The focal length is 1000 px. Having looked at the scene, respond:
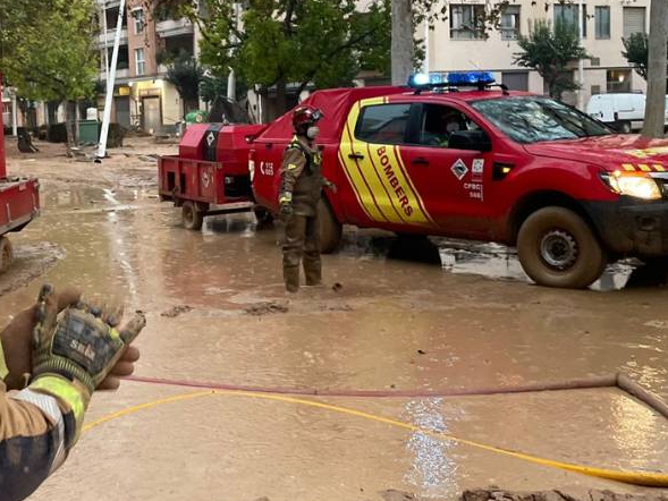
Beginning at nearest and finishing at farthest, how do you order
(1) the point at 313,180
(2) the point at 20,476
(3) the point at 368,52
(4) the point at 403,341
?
(2) the point at 20,476, (4) the point at 403,341, (1) the point at 313,180, (3) the point at 368,52

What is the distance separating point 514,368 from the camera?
22.6 feet

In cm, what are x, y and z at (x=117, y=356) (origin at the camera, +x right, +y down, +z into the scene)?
(-38, 19, 173)

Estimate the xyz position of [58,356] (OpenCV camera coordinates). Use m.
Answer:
(-0.46, 0.18, 1.63)

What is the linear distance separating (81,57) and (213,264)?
3064 centimetres

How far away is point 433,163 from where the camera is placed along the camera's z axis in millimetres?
10167

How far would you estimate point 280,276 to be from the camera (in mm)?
10539

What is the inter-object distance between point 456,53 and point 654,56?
31835 millimetres

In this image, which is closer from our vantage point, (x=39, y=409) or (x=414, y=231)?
(x=39, y=409)

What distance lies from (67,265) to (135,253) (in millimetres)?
1103

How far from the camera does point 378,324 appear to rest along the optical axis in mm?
8256

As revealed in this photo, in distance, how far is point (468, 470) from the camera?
16.2 ft

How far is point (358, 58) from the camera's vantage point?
30.1 m

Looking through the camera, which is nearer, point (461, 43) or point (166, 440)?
point (166, 440)

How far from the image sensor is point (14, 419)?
4.68 feet

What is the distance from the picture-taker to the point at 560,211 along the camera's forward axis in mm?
9212

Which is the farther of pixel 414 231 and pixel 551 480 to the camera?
pixel 414 231

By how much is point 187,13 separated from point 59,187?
324 inches

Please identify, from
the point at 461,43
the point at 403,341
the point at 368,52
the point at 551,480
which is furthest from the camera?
the point at 461,43

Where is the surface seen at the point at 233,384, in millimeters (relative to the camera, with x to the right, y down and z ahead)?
(-647, 857, 6431)

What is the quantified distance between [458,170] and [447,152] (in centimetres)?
25

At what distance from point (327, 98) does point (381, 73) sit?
72.0 feet

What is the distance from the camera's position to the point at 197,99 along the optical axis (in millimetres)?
54515
